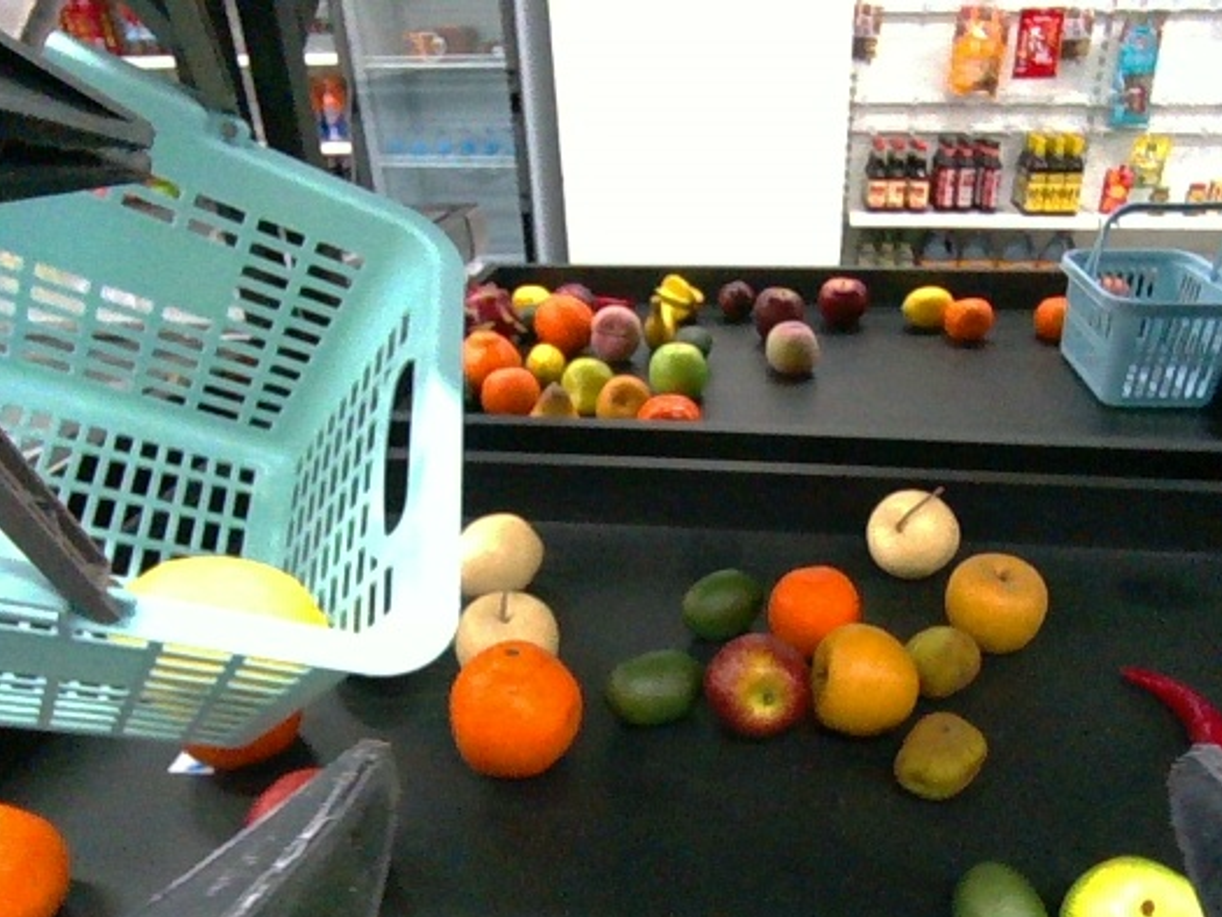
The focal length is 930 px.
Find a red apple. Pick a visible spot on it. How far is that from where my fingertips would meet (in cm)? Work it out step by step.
Where the fingertips would meet: at (773, 778), depth ≈ 10.0 cm
Red apple: at (755, 680), depth ≈ 70.4 cm
Ahead = object depth − fingertip depth = 70.4 − 10.0 = 60.4 cm
Right of the fingertips ≈ 3.3 cm
Down from the fingertips ≈ 6.2 cm
Distance = √(ahead² + right² + down²) = √(60.4² + 3.3² + 6.2²) = 60.8 cm
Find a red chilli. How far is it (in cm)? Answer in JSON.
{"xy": [1204, 722], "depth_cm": 69.8}
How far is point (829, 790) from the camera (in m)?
0.67
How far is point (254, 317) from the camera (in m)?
0.54
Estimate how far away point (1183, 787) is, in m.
0.10
